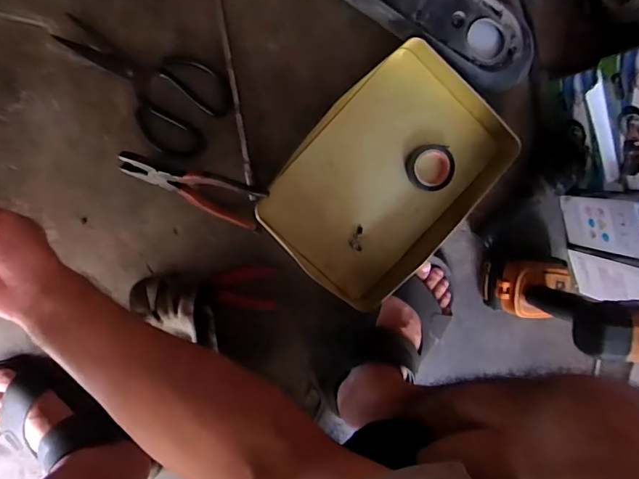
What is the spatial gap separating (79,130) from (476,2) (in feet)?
1.76

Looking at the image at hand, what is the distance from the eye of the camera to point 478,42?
1.979ft

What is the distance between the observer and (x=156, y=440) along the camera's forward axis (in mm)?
353

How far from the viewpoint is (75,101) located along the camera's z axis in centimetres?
57.7

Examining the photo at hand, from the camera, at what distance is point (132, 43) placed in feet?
1.89

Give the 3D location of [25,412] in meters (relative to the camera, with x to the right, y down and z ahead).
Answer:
(-0.373, 0.218, 0.586)

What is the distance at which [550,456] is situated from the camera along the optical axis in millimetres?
245

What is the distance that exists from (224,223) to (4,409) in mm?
366

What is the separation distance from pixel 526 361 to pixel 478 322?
0.10m

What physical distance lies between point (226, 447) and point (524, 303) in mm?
436

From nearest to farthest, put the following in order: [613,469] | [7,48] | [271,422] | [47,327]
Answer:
[613,469] → [271,422] → [47,327] → [7,48]

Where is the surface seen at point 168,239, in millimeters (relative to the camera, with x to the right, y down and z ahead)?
(-203, 0, 617)

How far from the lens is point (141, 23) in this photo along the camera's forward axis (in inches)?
22.65

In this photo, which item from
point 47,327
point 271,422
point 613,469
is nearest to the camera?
point 613,469

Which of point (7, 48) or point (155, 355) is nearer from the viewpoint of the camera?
point (155, 355)

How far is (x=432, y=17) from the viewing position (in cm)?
59.1

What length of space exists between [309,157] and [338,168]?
4.1 cm

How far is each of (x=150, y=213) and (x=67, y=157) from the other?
0.13m

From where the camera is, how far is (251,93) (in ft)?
1.98

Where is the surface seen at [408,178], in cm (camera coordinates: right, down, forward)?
(12.3, -8.5, 64.4)

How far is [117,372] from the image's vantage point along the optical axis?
361 mm

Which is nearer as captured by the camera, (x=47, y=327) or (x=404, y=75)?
(x=47, y=327)

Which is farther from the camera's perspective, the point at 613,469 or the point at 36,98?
the point at 36,98
